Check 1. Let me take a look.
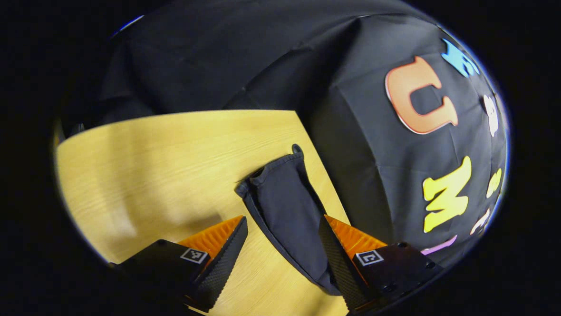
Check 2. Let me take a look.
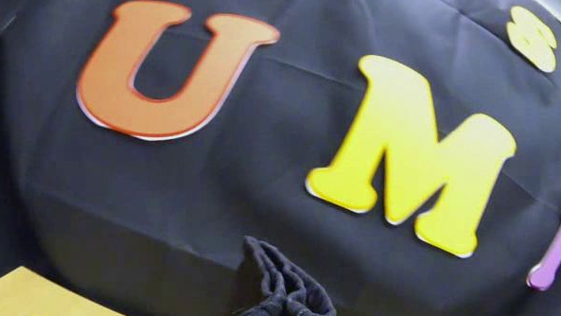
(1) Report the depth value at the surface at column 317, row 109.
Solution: 439 millimeters
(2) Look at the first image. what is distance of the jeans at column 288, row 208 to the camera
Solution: 251 millimeters
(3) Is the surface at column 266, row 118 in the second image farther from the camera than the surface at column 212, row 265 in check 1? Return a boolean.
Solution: true
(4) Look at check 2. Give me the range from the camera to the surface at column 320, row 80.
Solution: 446 millimeters
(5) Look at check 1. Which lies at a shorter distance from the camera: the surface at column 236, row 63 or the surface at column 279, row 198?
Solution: the surface at column 279, row 198
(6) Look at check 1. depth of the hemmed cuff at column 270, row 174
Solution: 248 millimeters
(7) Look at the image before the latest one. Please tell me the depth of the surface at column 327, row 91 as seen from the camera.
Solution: 425 millimeters
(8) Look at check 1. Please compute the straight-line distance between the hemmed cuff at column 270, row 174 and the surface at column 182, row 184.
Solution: 140 millimeters
